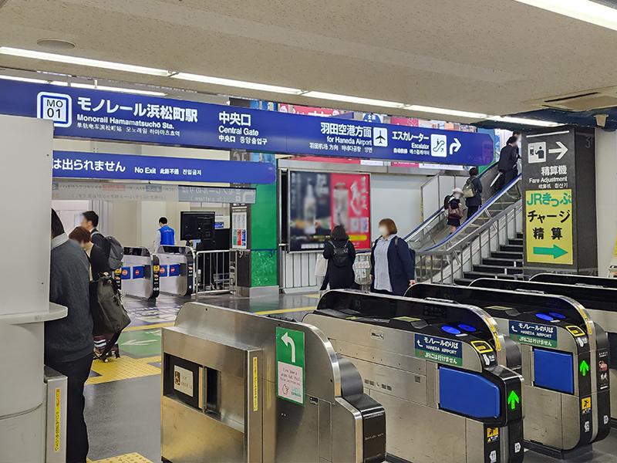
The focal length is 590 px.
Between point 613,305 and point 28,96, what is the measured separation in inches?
180

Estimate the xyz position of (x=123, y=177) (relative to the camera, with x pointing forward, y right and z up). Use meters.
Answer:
(6.47, -2.02, 0.59)

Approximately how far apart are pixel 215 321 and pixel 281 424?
0.74m

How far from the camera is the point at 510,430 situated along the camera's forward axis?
326cm

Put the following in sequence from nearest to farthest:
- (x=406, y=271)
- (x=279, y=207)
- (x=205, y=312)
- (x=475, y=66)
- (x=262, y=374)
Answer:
(x=262, y=374) < (x=205, y=312) < (x=475, y=66) < (x=406, y=271) < (x=279, y=207)

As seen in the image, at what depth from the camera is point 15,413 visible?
2.48 metres

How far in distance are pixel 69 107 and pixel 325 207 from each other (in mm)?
8572

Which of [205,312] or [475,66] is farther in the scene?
[475,66]

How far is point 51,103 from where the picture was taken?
180 inches

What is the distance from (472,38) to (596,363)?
86.4 inches

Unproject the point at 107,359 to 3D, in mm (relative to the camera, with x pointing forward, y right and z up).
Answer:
(6033, -2052, -1304)

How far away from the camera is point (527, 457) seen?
3.77 metres

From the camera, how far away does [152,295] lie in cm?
1081

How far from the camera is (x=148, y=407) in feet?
15.0

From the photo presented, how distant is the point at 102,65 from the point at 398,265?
342cm

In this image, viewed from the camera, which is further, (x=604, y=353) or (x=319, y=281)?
(x=319, y=281)

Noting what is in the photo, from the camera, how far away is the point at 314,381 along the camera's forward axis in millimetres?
2541

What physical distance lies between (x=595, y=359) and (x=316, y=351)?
7.27 feet

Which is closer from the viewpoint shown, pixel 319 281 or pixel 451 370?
pixel 451 370

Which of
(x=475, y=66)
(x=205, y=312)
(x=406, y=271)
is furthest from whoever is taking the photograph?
(x=406, y=271)

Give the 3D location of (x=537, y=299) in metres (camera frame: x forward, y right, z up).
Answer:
(4.02, 1.56, -0.47)

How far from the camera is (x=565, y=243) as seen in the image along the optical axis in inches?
256

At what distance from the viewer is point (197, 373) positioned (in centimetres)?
322
